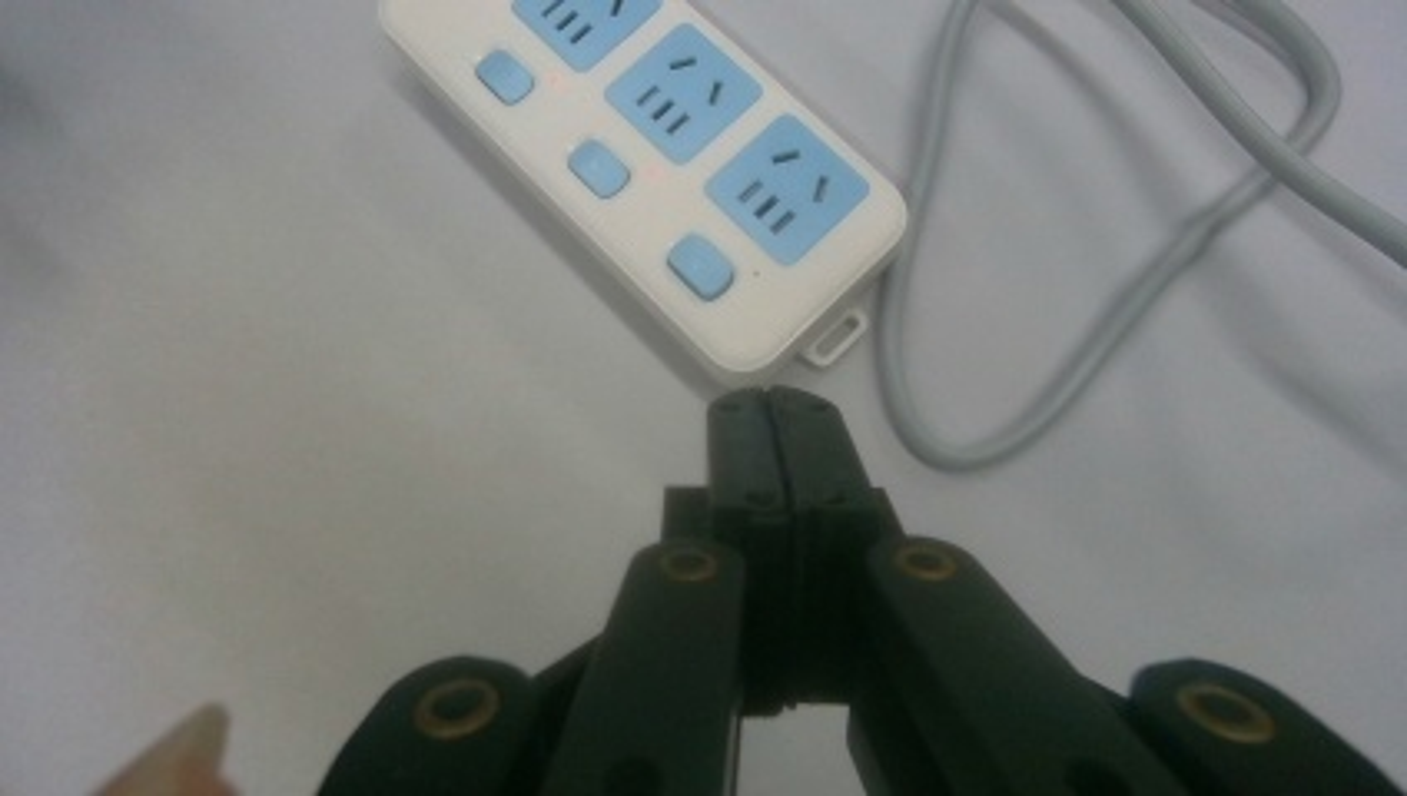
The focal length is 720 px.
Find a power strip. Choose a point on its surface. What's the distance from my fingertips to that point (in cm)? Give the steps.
Where the fingertips would meet: at (759, 439), depth ≈ 11.2 cm
Power strip: at (731, 207), depth ≈ 20.0 cm
Ahead = object depth − fingertip depth = 20.0 − 11.2 = 8.8 cm
Right of the fingertips ≈ -0.1 cm
Down from the fingertips ≈ -5.9 cm
Straight-line distance = √(ahead² + right² + down²) = √(8.8² + (-0.1)² + (-5.9)²) = 10.6 cm
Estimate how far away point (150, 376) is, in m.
0.232
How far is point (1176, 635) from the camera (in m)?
0.200
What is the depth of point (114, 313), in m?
0.237
